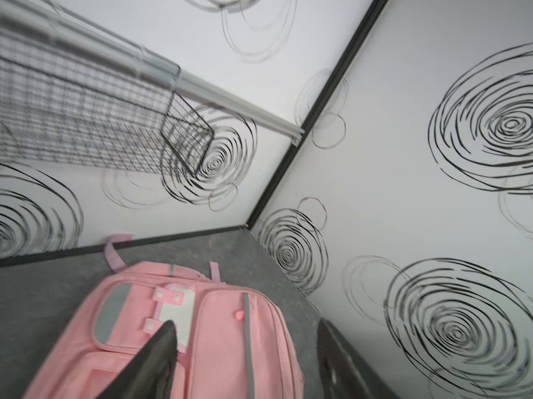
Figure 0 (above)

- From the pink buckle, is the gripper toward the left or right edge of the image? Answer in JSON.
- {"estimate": "right"}
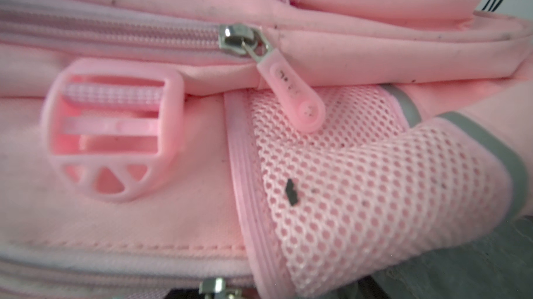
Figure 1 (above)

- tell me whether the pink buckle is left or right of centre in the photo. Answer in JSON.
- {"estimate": "left"}
